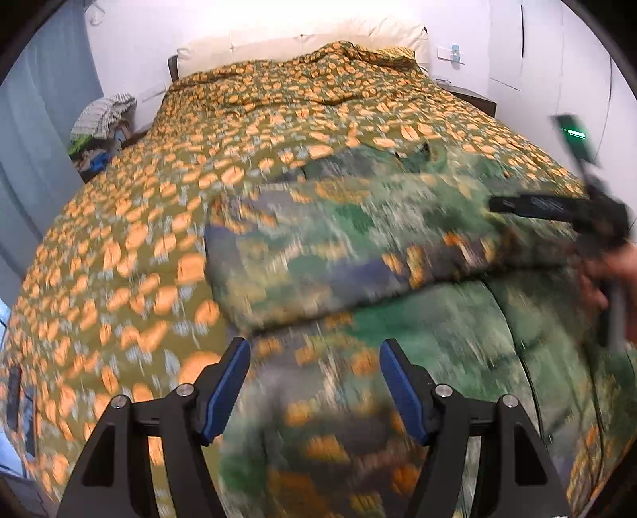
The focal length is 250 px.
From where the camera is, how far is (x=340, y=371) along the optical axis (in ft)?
0.510

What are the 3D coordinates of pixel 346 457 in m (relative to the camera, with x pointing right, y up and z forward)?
(0.019, -0.111, 0.115)

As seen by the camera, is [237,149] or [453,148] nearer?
[453,148]

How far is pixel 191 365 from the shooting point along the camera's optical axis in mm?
188

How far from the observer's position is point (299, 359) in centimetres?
16.4

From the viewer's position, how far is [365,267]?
203 millimetres

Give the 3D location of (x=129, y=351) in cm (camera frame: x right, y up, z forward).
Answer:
(-20.3, -8.6, 20.0)

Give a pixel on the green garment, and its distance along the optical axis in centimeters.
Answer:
(358, 247), 21.1 centimeters

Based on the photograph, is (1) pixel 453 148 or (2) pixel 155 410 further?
(1) pixel 453 148

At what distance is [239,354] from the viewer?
0.094 meters

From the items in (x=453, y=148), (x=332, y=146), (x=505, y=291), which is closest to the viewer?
(x=505, y=291)

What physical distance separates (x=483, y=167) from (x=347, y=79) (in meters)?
0.943

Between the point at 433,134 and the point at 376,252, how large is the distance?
0.464 m

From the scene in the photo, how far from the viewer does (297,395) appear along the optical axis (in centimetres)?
14.5

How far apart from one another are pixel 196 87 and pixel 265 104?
0.658m

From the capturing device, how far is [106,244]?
327 mm

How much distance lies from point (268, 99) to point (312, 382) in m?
1.032

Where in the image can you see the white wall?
[143,33]

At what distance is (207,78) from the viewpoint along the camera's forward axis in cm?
97.8
